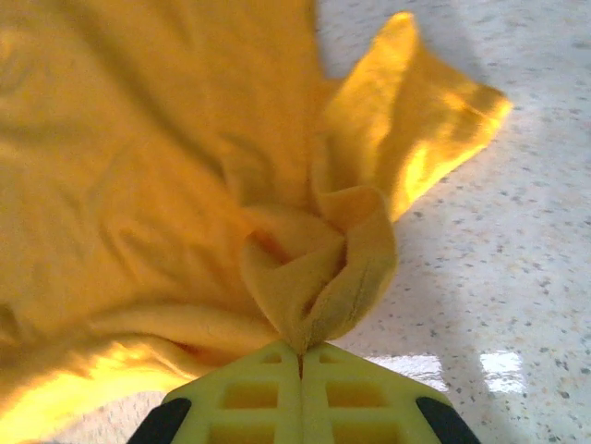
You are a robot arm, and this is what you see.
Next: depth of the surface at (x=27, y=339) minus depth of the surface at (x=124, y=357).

By about 4.1cm.

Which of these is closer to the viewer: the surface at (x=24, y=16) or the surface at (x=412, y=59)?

That would be the surface at (x=412, y=59).

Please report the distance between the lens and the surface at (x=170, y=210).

Approximately 24.1cm.

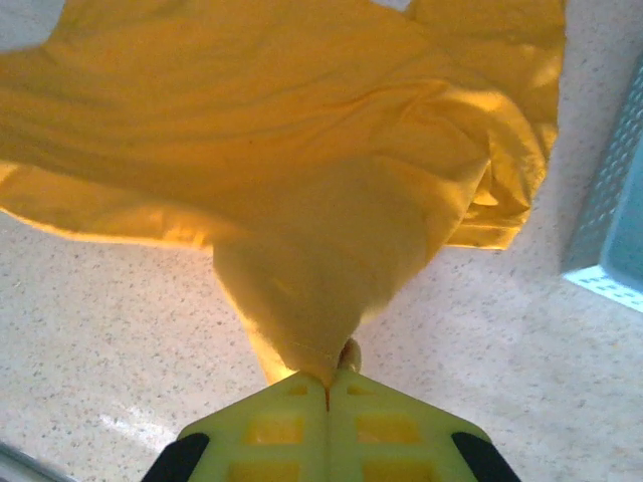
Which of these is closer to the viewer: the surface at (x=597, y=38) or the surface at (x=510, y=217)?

That would be the surface at (x=510, y=217).

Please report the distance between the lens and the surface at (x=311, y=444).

Approximately 6.2cm.

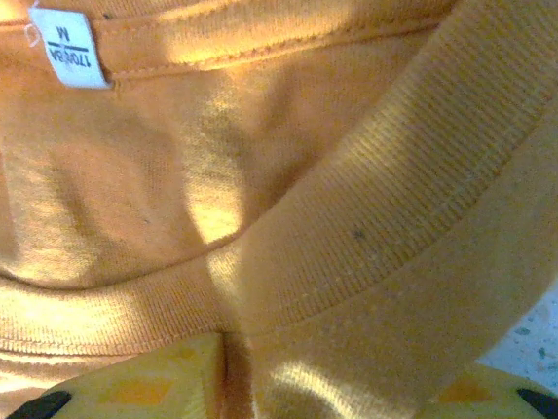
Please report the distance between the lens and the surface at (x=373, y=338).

Approximately 6.3cm.

